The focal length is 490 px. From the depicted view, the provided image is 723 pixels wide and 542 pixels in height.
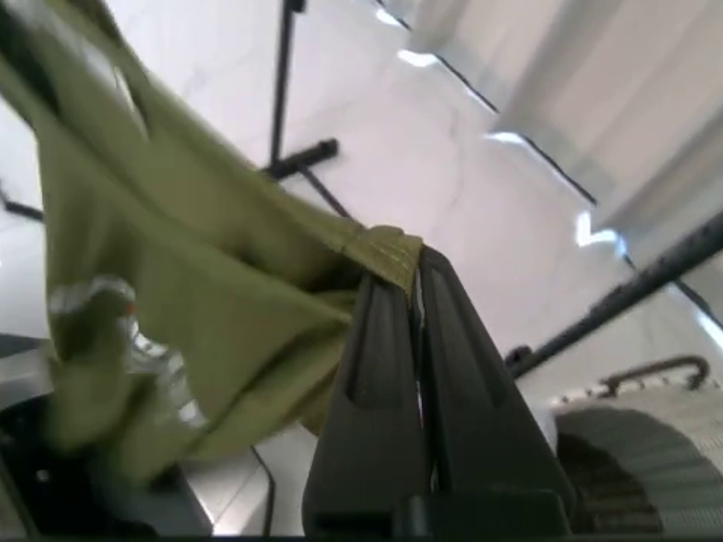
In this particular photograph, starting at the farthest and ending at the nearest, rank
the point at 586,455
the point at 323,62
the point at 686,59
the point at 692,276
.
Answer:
the point at 323,62
the point at 692,276
the point at 686,59
the point at 586,455

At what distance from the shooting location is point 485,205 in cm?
134.2

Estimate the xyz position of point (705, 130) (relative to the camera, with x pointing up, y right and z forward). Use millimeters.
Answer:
(310, 756, 1053)

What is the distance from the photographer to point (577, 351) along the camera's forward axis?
117.0cm

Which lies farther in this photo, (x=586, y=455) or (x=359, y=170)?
(x=359, y=170)

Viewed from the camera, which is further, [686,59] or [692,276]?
[692,276]

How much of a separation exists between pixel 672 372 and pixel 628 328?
718 millimetres

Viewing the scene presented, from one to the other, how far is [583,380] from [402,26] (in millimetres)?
1264

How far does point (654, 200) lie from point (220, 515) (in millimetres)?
1205

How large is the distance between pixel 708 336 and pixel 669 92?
2.114 ft

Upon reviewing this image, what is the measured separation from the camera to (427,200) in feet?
4.280

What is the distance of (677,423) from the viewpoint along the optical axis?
72.7 cm

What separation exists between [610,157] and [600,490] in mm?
867

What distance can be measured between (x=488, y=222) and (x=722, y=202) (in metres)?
0.526

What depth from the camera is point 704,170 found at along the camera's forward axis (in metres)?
1.107

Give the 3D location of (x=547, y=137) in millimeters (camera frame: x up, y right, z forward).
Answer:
(398, 556, 1445)

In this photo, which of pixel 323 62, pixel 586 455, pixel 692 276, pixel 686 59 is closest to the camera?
pixel 586 455

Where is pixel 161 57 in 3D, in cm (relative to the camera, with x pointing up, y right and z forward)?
(59.3, -55.5, 134.9)

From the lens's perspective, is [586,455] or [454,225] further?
[454,225]

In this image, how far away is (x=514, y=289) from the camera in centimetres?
122.2

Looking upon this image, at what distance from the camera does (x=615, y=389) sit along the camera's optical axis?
59.3 centimetres

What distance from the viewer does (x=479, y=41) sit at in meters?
1.470

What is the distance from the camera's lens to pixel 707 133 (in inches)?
41.54
